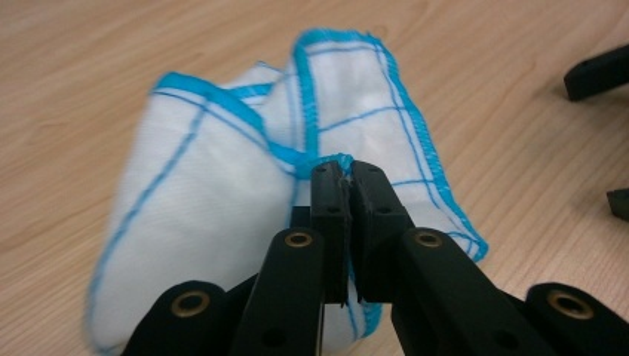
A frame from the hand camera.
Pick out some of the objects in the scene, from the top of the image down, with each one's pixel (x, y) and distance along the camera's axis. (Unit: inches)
1. black plastic part: [617, 199]; 5.7 in
2. black plastic part: [330, 212]; 3.9 in
3. black plastic part: [380, 218]; 3.7 in
4. black plastic part: [444, 304]; 2.5 in
5. black plastic part: [282, 315]; 2.5 in
6. black plastic part: [573, 321]; 2.5 in

